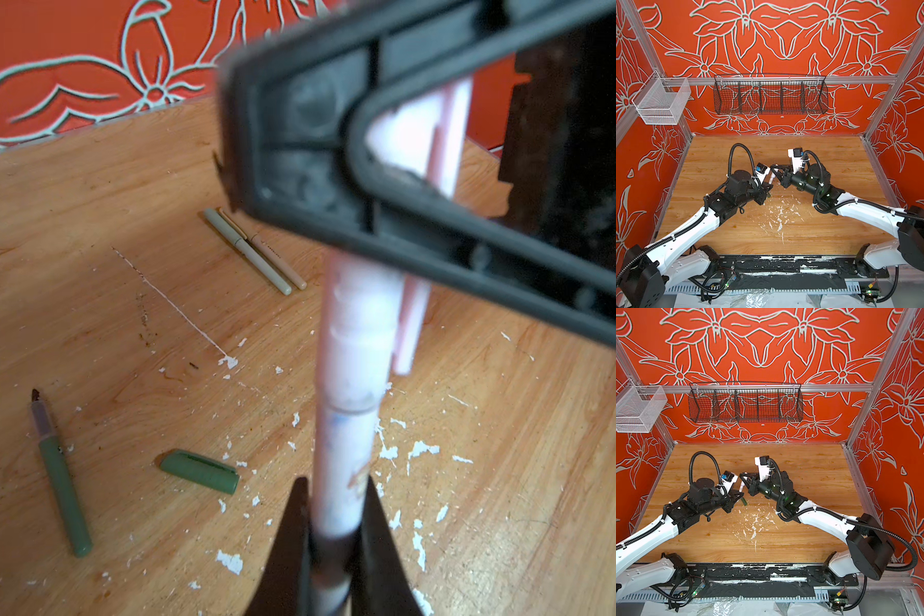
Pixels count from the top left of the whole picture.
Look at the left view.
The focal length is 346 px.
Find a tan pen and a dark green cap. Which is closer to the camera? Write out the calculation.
Tan pen: pixel (277, 261), depth ≈ 37.7 cm
Dark green cap: pixel (200, 471), depth ≈ 25.6 cm
Compare the depths: 25.6 < 37.7
Closer: dark green cap
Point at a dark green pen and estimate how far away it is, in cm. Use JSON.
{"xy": [61, 479], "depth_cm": 24.1}
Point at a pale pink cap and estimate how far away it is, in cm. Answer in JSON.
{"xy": [360, 330], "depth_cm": 5.2}
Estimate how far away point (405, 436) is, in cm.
30.9
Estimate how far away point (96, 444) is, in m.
0.26
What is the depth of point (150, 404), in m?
0.28
